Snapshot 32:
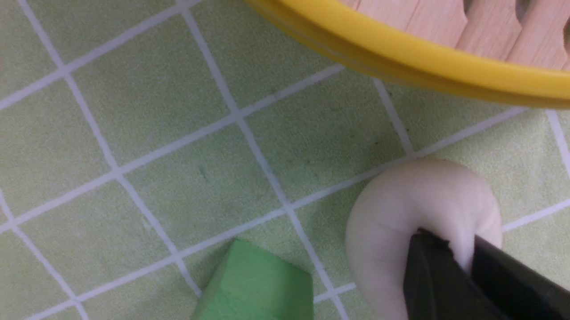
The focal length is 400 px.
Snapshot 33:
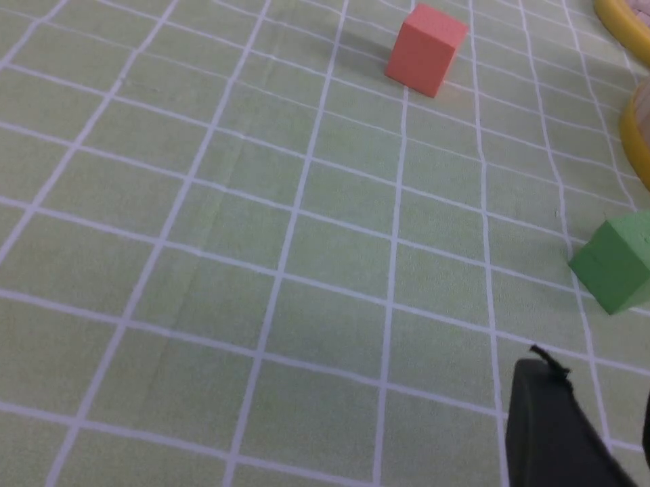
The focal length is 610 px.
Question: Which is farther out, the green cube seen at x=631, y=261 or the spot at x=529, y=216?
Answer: the spot at x=529, y=216

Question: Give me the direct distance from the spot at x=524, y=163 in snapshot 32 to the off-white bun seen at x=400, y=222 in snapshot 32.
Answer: 2.3 inches

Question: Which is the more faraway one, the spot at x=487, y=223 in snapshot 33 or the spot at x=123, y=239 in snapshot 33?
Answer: the spot at x=487, y=223 in snapshot 33

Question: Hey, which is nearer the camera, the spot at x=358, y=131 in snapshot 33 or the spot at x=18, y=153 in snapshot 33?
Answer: the spot at x=18, y=153 in snapshot 33

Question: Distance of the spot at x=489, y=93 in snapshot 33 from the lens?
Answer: 15.9 inches

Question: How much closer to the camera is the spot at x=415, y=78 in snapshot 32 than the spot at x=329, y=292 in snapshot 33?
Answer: 6.9 inches

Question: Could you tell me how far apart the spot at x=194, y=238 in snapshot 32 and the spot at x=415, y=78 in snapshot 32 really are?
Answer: 4.2 inches

